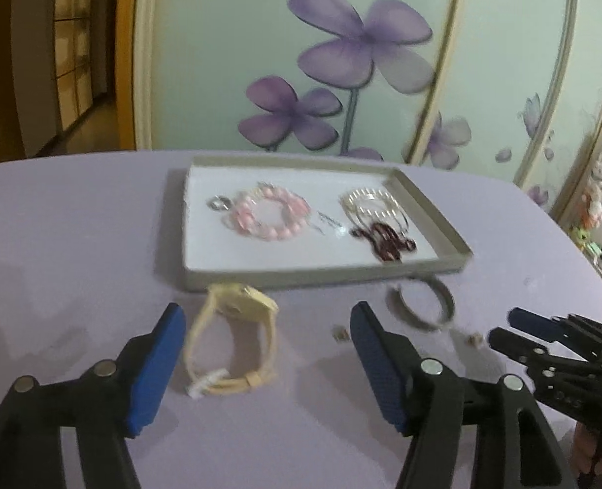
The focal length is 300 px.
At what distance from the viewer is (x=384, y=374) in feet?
0.28

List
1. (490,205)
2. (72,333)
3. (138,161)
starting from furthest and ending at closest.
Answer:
(490,205), (138,161), (72,333)

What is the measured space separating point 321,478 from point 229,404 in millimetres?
75

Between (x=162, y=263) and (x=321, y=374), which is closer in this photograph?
(x=321, y=374)

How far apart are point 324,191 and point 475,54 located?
2.844 ft

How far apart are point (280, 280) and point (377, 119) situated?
2.416ft

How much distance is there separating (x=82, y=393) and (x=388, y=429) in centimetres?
18.5

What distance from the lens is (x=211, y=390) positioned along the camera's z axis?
0.15m

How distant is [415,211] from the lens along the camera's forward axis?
386 millimetres

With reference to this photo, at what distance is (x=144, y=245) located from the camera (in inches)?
9.85

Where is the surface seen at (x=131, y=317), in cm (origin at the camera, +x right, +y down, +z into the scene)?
(-12.4, 5.6, 19.4)

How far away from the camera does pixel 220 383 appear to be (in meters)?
0.16

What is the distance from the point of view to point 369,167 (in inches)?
16.44

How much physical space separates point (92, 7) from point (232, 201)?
3.46 metres

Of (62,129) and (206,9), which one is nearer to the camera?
(206,9)

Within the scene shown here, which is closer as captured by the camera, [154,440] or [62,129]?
[154,440]

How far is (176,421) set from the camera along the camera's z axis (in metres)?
0.15

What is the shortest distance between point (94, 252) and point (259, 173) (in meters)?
0.22

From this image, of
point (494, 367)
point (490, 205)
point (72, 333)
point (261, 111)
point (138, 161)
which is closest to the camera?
point (72, 333)

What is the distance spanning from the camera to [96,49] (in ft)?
7.21

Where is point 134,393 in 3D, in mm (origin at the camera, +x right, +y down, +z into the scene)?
(-43, 40, 64)

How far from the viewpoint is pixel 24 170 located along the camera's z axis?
295 millimetres

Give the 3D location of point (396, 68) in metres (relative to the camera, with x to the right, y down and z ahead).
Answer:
(0.281, -0.484, 0.714)
